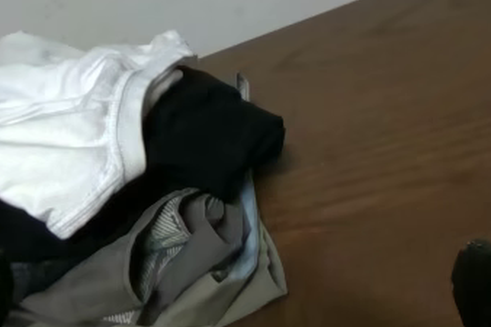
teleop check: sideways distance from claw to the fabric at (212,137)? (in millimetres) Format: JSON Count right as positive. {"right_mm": -14}
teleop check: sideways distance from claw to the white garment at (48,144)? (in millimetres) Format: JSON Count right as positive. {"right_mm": -111}
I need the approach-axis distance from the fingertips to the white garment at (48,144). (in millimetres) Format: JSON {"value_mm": 172}
